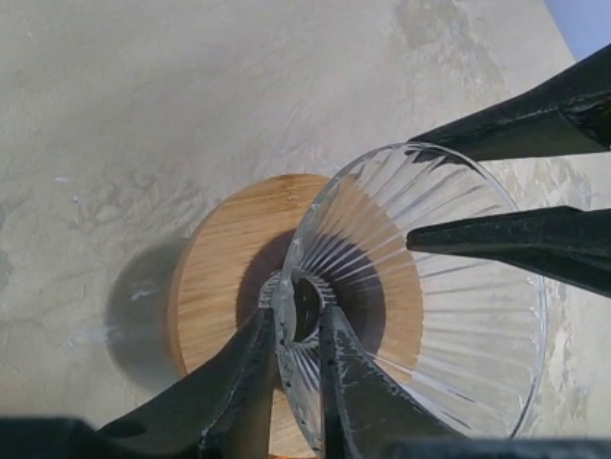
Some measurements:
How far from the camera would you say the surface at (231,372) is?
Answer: 9.8 cm.
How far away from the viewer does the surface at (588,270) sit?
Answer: 16.3 cm.
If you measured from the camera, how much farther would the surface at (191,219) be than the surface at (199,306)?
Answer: 15.2 cm.
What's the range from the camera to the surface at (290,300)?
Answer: 19.1 cm.
